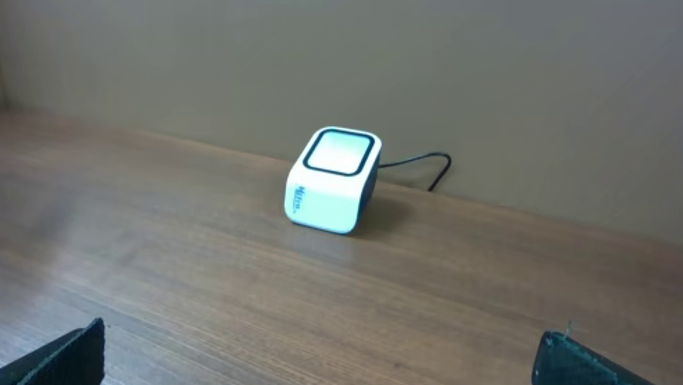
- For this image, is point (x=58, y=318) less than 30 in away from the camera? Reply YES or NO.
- YES
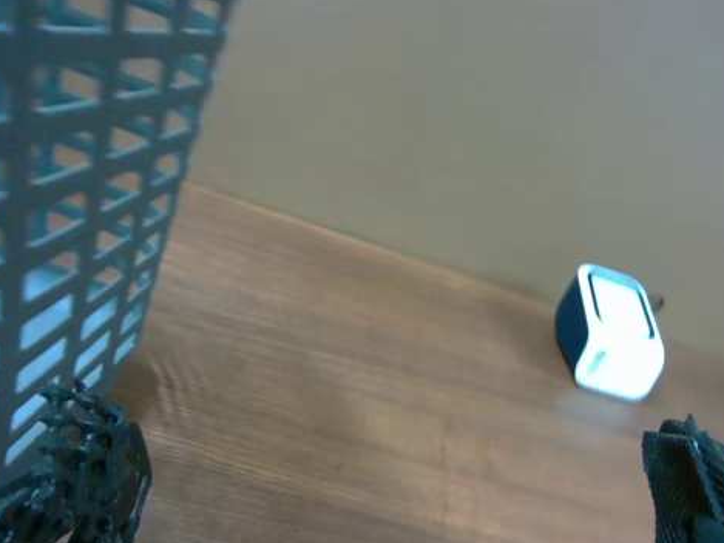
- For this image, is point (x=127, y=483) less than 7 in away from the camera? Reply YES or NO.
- YES
